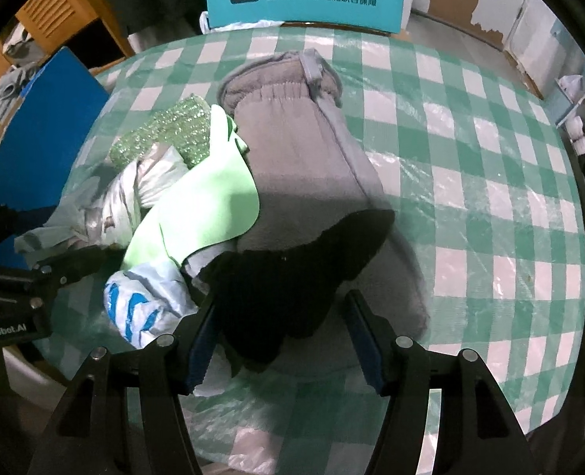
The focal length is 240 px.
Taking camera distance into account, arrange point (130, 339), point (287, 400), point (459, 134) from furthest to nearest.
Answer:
point (459, 134) > point (287, 400) > point (130, 339)

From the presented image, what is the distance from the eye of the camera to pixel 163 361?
0.06 m

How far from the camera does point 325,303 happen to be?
118mm

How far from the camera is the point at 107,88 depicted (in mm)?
218

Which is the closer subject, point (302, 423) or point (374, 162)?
point (302, 423)

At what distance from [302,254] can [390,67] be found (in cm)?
20.9

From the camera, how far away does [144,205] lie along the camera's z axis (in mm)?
131

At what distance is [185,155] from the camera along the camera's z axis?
0.521 feet

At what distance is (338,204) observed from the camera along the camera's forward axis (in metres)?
0.13

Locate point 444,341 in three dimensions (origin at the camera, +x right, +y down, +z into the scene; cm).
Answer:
(10.7, 7.3, 13.3)

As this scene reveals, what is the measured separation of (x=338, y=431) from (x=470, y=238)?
0.17m

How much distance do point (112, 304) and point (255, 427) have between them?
112 mm

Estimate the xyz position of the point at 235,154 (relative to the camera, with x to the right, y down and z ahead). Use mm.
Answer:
(-29, -43, 118)

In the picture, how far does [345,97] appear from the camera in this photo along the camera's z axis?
18.4 cm

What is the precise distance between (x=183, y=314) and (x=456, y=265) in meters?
0.18

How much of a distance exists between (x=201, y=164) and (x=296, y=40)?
19.1 centimetres

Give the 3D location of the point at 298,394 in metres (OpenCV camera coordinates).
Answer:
(0.004, 0.096, 0.124)

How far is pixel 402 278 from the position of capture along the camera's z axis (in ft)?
0.41

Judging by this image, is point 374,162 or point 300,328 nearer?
point 300,328

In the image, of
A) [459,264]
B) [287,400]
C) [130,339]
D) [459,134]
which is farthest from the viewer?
[459,134]

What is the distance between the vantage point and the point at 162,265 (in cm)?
12.6

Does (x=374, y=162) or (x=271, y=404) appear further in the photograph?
(x=374, y=162)

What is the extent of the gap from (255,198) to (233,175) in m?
0.02
